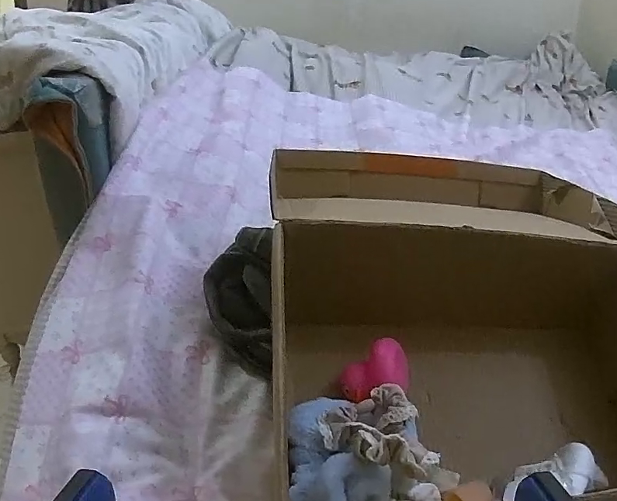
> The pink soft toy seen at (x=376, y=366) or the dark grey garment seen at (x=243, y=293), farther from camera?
the dark grey garment
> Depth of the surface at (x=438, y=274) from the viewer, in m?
0.330 meters
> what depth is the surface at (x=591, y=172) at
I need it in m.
0.779 meters
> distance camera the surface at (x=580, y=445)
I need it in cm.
26.9 centimeters
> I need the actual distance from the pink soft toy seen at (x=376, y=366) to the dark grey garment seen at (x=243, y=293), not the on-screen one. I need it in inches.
5.2 inches
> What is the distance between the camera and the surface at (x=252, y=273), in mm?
383 millimeters
